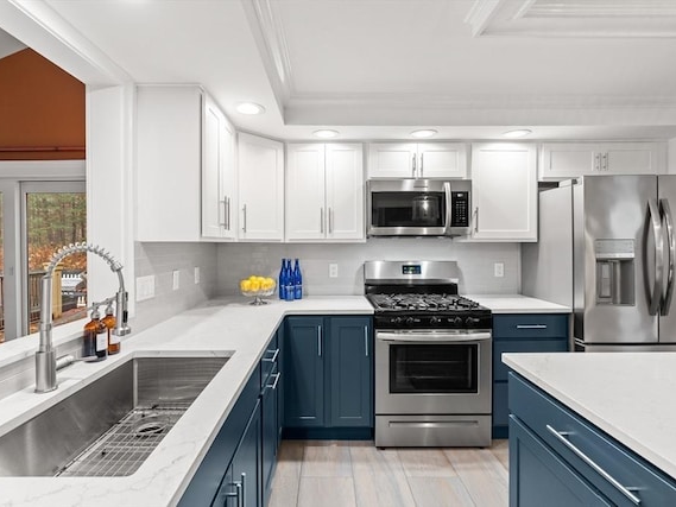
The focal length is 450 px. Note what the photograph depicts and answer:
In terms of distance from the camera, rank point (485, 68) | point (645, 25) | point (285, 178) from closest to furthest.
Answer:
point (645, 25), point (485, 68), point (285, 178)

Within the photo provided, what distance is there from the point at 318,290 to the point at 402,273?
0.69 metres

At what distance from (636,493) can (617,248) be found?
2.19 m

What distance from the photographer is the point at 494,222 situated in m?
3.42

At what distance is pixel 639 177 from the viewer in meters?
2.82

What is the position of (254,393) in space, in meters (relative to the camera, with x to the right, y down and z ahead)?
(-0.34, 0.57, 1.82)

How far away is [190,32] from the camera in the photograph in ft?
5.62

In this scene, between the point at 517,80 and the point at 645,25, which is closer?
the point at 645,25

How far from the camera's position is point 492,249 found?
375cm

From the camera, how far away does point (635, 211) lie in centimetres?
283

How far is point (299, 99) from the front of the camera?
9.68 feet

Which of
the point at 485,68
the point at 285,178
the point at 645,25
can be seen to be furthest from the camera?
the point at 285,178

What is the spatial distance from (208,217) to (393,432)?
1.83 m

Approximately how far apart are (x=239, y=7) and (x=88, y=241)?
4.07 feet

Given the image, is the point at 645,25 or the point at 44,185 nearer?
the point at 645,25

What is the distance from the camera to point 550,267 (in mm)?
3262

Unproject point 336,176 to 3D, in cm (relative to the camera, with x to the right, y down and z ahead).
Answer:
(-1, -58, 339)

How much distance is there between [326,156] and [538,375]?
7.77 feet

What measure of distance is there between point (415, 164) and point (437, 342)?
1.33m

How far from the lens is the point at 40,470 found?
4.05ft

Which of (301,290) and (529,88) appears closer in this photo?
(529,88)

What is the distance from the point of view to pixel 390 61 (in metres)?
2.44

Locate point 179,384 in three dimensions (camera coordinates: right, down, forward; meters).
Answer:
(-0.63, 0.52, 1.78)
